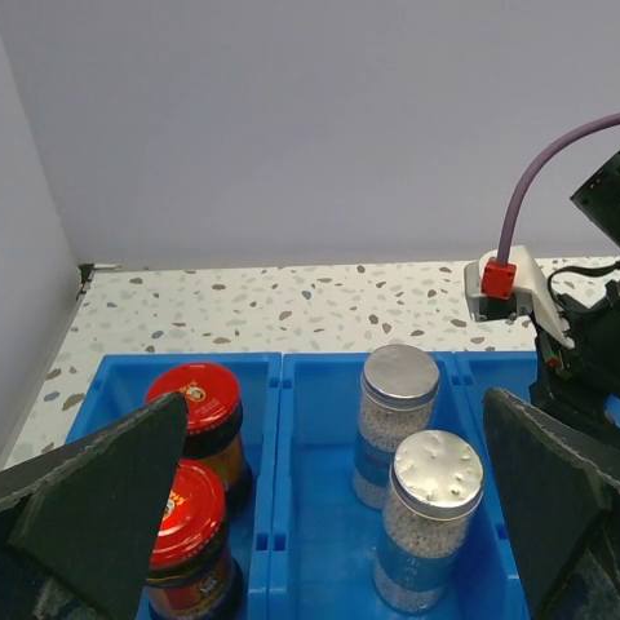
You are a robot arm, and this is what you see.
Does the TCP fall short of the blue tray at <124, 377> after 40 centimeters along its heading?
no

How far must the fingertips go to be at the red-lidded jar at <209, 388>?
24.9 centimeters

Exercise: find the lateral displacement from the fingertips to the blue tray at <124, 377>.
19.5 centimeters left

